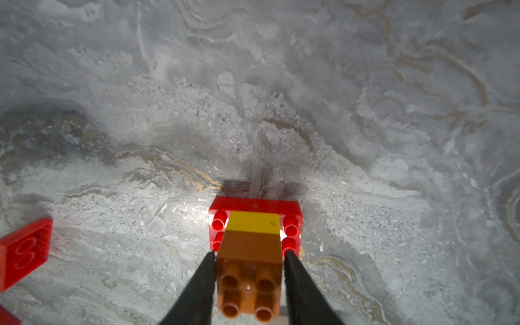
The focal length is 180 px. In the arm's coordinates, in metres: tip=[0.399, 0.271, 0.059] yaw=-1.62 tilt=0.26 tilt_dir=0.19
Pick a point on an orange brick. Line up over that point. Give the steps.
Orange brick: pixel (249, 281)
Spot straight below the gripper: (253, 262)
Error right in the picture ~ -0.001 m
Error up in the picture ~ 0.001 m
Picture right, in the arm's axes = (cos(yaw), sin(yaw)) = (cos(-1.62), sin(-1.62)) = (-0.049, -0.999)
Picture up, in the arm's axes = (-sin(yaw), cos(yaw)) = (0.999, -0.049)
Move = error right * picture right + error up * picture up = -0.001 * (-0.049, -0.999) + 0.001 * (0.999, -0.049) = (0.001, 0.001) m
New position = tip + move = (0.399, 0.271) + (0.001, 0.001) = (0.400, 0.272) m
Distance to move = sqrt(0.001**2 + 0.001**2) = 0.001 m
Lined up before moving (within 0.02 m)? 0.001 < 0.02, so yes
